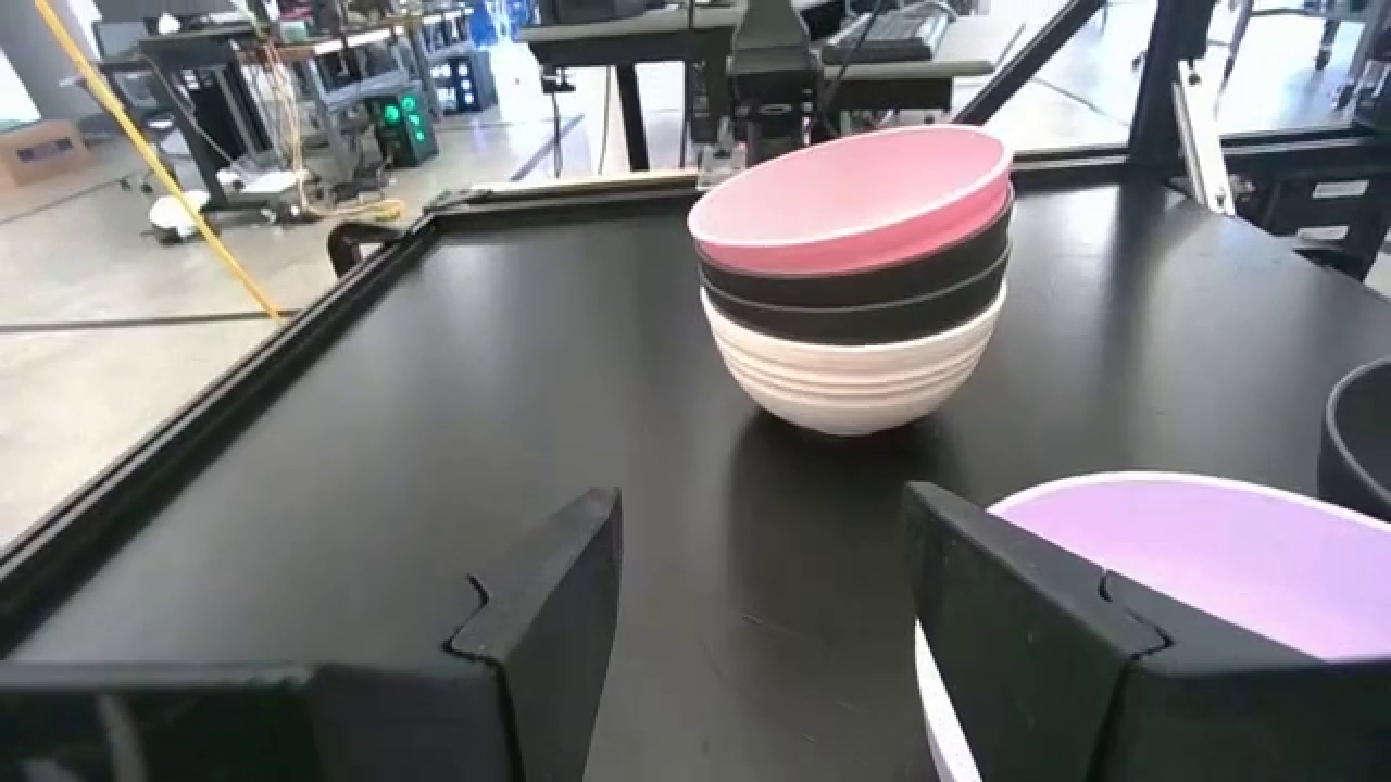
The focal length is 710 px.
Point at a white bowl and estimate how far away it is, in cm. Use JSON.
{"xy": [842, 389], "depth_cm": 30.9}
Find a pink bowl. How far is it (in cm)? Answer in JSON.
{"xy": [861, 203], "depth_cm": 39.6}
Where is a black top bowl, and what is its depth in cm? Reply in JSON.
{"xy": [876, 324], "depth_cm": 29.5}
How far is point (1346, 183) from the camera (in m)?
0.674
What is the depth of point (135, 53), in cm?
332.8
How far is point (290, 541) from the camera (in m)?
0.351
